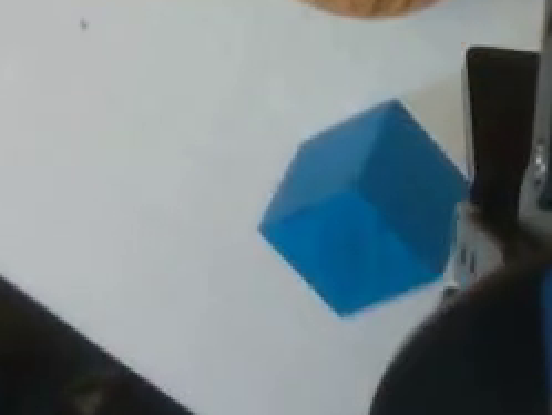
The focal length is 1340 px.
36 mm of clearance, enough for the blue block?
No.

